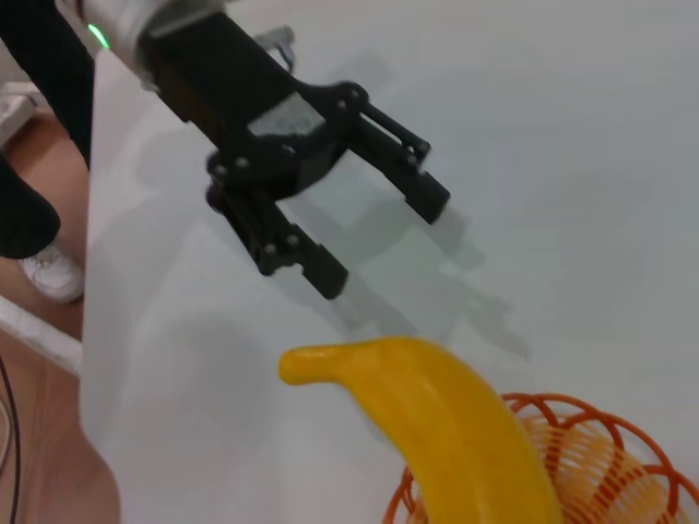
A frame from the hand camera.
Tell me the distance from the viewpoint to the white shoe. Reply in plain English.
The camera is 1.49 meters from the white shoe.
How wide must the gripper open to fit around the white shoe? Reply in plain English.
Approximately 0.13 meters.
